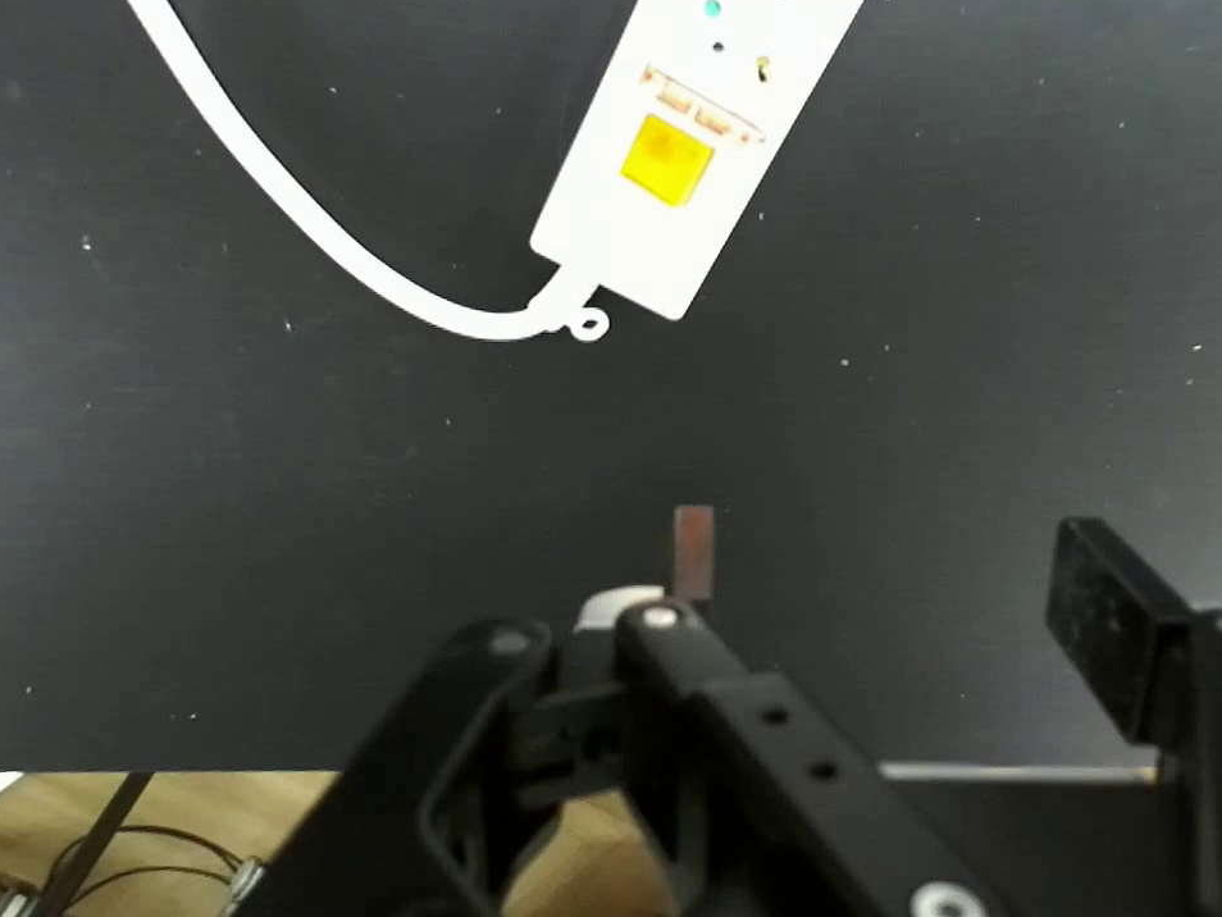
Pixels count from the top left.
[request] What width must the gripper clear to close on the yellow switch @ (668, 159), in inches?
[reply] 0.8 inches
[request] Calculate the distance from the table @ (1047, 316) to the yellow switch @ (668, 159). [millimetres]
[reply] 145 millimetres
